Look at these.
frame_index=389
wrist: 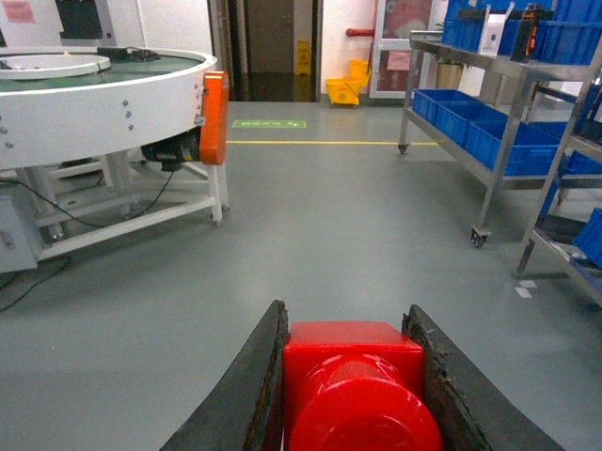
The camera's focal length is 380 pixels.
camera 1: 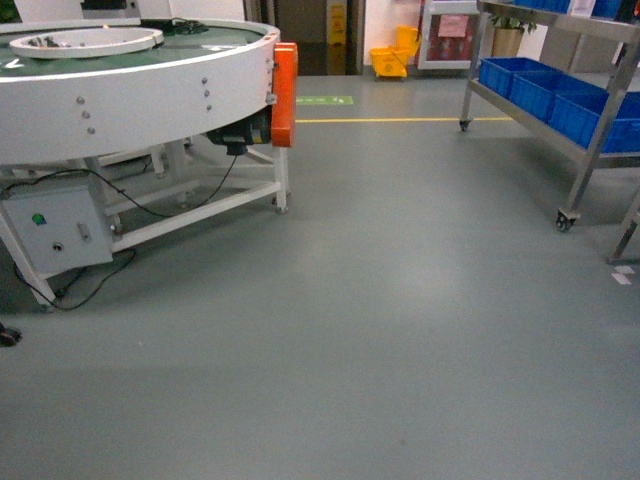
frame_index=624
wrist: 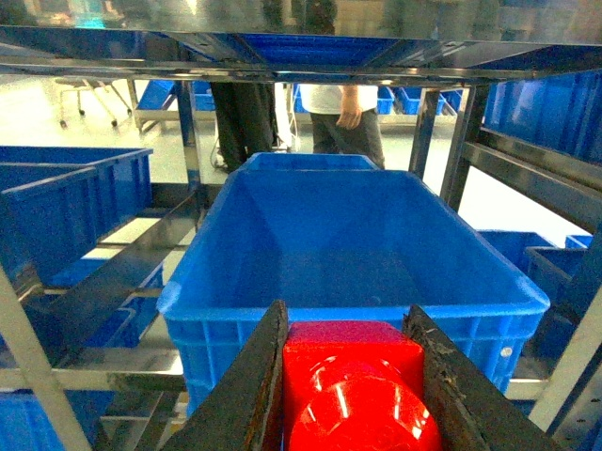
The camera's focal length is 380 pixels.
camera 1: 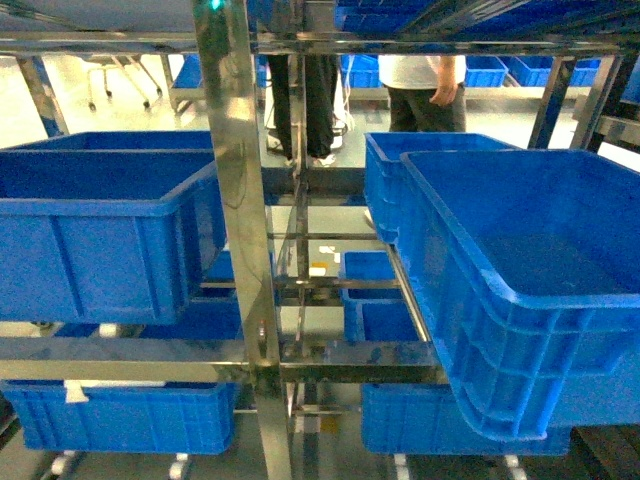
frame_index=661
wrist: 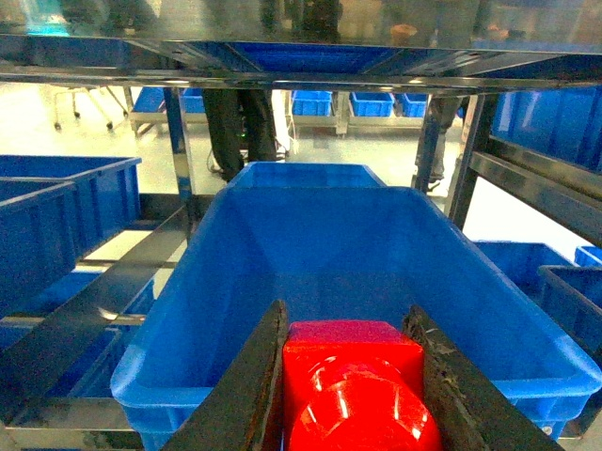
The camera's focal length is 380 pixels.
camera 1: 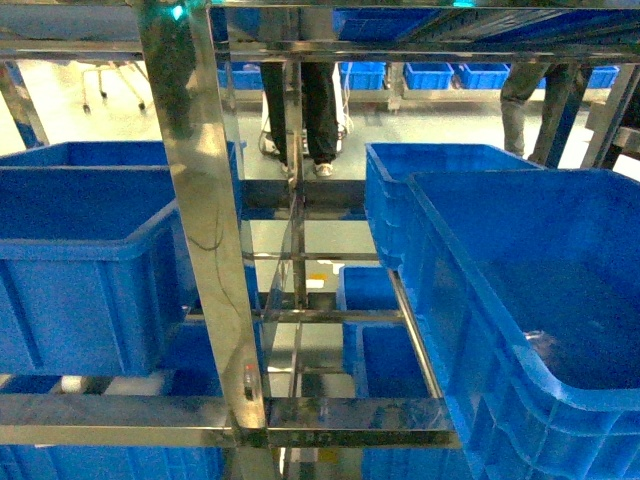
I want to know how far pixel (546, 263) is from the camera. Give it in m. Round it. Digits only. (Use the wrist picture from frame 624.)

0.8

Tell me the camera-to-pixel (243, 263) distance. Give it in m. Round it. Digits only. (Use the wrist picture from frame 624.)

0.7

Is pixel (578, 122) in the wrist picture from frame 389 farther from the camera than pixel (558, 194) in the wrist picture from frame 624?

Yes.

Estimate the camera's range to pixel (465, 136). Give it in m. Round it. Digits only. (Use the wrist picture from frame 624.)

1.0

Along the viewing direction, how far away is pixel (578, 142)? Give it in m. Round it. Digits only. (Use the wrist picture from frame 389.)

1.4

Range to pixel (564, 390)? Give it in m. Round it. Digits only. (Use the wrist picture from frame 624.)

0.5

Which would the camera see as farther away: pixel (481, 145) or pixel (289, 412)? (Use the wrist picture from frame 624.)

pixel (481, 145)

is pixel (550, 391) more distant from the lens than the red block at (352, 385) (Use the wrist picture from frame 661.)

Yes.

